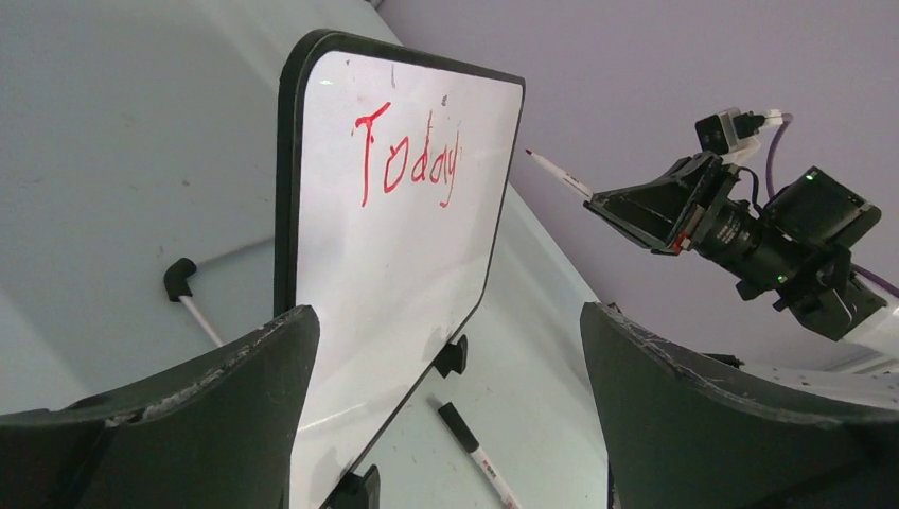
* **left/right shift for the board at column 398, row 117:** 2 centimetres to the left.
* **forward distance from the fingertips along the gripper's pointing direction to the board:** 8 centimetres.
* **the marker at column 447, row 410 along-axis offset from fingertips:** 5 centimetres.
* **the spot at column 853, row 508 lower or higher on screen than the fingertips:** Lower.
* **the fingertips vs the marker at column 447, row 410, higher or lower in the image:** Higher.
